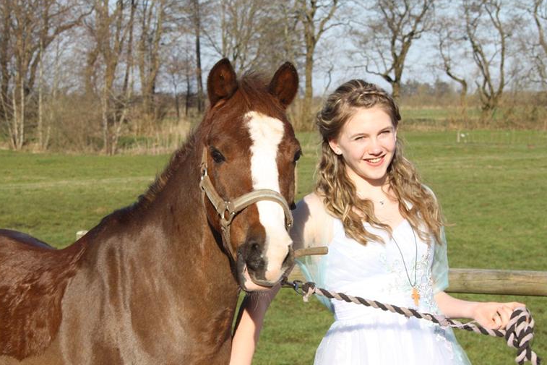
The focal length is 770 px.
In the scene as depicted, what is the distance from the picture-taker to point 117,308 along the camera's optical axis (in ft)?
8.48

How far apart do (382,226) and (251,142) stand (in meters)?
0.69

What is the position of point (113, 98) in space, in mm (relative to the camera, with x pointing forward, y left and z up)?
(34159, 7096, 3703)

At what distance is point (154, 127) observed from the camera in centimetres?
3607

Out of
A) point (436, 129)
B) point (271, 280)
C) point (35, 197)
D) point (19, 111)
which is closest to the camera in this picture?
point (271, 280)

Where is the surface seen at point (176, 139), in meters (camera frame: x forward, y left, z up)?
(31.75, 3.98, 1.78)

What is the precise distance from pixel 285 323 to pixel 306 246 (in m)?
6.34

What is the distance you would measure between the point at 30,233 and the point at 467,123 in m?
38.0

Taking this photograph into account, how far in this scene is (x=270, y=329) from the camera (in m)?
8.69

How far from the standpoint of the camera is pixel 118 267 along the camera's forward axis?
267 centimetres

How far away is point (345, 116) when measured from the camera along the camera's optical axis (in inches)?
111

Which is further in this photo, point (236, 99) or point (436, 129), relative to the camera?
point (436, 129)

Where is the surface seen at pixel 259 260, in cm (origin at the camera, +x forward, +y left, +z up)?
(219, 4, -22)

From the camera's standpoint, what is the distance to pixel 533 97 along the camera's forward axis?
156 ft

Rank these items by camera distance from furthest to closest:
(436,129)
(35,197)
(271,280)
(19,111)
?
(436,129) → (19,111) → (35,197) → (271,280)

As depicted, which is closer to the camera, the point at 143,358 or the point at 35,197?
the point at 143,358

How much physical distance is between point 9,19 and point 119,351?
34.0 m

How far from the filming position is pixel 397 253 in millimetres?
2808

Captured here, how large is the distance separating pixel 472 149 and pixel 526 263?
24.6 meters

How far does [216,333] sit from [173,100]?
134ft

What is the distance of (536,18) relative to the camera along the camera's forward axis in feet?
160

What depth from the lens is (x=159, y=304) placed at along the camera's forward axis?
8.38 feet

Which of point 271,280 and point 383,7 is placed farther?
point 383,7
